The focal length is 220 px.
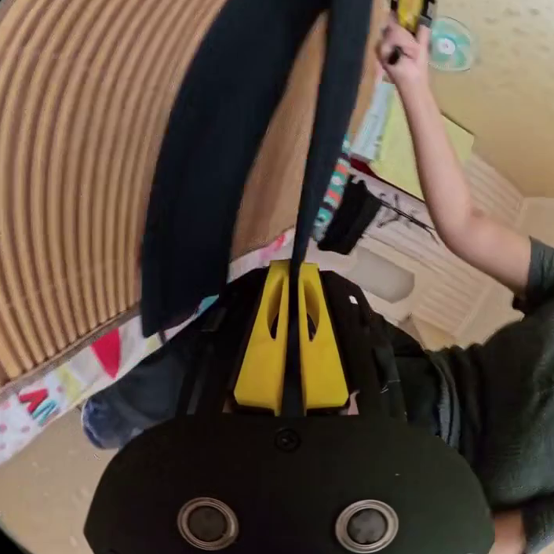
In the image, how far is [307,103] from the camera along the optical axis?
0.286m

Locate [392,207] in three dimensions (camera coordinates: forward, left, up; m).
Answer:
(1.854, -1.092, 0.656)

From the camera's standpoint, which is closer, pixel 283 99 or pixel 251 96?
pixel 251 96

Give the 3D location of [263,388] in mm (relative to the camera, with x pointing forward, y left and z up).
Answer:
(66, 5, -35)

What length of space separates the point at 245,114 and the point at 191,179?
74 millimetres

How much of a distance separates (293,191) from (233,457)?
1.512 feet

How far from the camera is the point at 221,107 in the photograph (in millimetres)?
127

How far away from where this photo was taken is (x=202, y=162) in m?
0.143

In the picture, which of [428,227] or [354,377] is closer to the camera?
[354,377]

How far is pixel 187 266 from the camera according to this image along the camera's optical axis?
18.2cm

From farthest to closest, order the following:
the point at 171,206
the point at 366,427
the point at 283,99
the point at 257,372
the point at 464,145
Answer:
the point at 464,145 → the point at 283,99 → the point at 171,206 → the point at 257,372 → the point at 366,427

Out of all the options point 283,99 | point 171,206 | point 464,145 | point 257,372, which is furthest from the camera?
point 464,145

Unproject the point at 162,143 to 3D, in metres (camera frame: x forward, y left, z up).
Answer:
(0.106, 0.069, 0.076)

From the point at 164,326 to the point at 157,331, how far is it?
0.013m

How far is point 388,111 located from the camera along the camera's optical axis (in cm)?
141.5

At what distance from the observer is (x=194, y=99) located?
0.105 metres

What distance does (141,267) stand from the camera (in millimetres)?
134

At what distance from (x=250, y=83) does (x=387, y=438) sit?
0.222 meters

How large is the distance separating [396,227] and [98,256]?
2.305 metres

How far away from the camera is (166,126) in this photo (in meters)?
0.103

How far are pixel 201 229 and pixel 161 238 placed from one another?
4.5cm

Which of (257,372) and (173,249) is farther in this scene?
(173,249)

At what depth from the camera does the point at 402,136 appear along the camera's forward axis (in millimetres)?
1480
